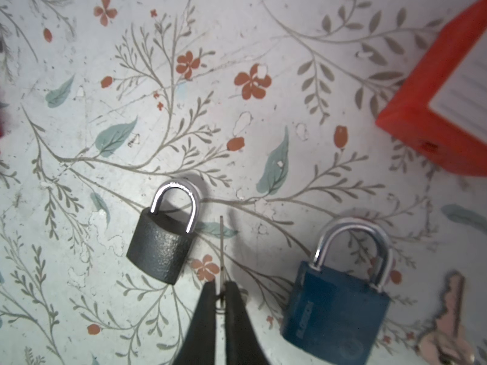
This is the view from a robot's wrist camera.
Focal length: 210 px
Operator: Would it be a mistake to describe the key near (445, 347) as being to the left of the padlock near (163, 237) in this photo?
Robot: Yes.
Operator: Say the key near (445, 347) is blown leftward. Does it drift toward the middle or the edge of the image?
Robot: The middle.
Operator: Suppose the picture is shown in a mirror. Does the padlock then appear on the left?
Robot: No.
